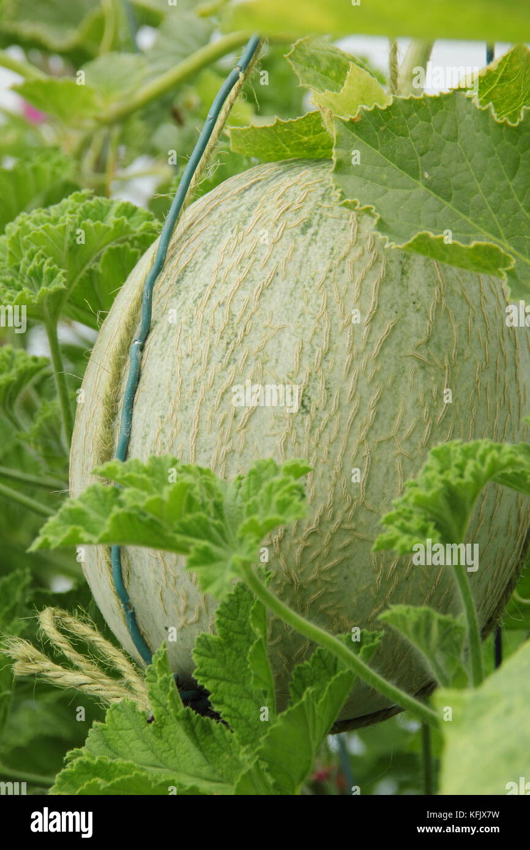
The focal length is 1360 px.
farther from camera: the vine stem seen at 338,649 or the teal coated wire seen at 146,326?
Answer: the teal coated wire
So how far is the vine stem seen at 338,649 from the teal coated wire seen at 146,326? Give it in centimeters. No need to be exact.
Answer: 14cm
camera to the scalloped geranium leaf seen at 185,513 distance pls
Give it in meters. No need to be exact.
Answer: 0.35m
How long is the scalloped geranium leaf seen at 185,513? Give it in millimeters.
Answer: 67mm
